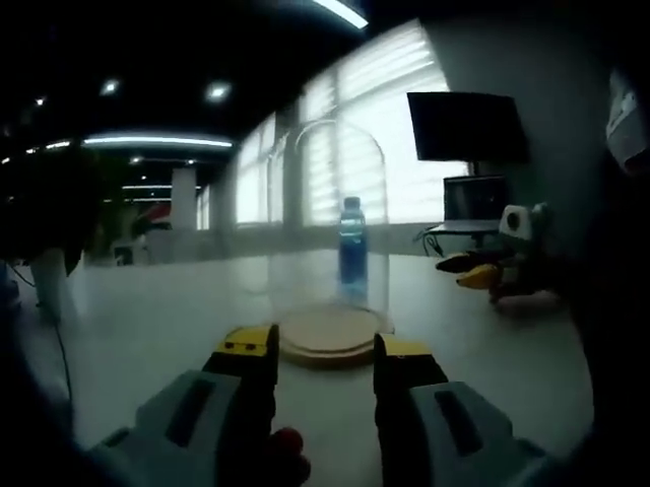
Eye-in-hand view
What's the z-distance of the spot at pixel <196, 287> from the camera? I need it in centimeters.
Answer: Roughly 51.5 centimeters.
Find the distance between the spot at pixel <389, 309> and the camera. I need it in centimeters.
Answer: I'd say 37.3 centimeters.
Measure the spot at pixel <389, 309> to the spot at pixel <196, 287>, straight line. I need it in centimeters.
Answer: I'd say 51.1 centimeters.
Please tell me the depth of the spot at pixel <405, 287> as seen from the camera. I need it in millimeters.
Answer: The spot at pixel <405, 287> sits about 495 millimeters away.
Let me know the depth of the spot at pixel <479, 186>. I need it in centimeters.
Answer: It's roughly 85.3 centimeters from the lens.
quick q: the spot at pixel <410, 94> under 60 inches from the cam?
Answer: Yes.
